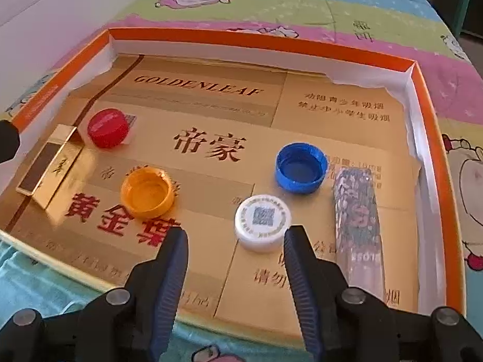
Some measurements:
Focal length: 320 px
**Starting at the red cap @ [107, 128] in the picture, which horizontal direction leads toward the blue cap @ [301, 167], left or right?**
Right

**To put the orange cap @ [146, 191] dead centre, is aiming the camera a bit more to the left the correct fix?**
Yes

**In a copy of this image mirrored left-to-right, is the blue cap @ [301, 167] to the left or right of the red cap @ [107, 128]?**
Left

